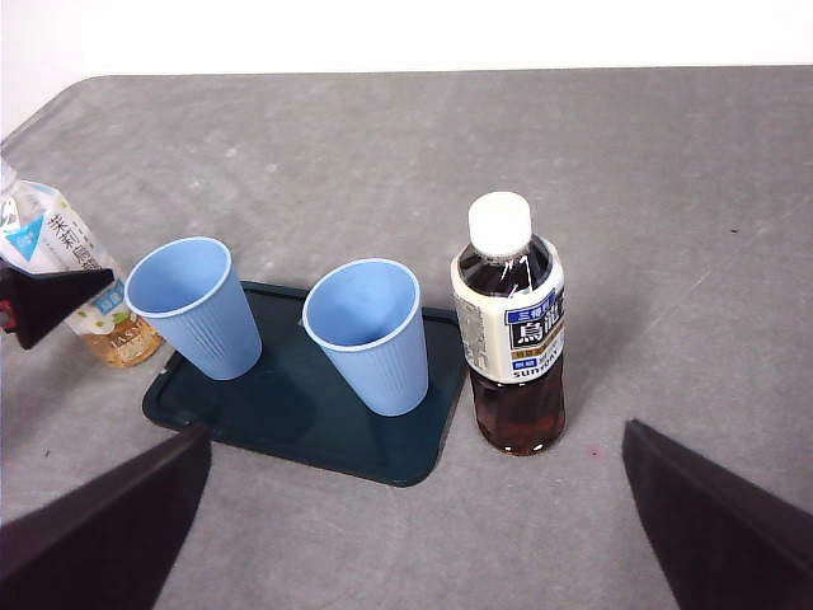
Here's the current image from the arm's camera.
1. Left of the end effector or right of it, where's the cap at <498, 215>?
Right.
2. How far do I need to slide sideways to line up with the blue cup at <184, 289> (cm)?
Left 19.6 cm.
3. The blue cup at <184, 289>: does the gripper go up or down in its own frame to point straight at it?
Down.
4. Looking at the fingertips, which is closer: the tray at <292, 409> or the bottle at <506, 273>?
The bottle.
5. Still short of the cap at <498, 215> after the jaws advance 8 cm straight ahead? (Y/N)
Y.
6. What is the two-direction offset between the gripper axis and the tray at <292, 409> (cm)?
Left 10.2 cm / down 18.0 cm.
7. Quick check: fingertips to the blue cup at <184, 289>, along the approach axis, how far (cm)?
35.3 cm.
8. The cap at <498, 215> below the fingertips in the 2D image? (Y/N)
N.
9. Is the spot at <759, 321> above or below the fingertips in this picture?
Above.
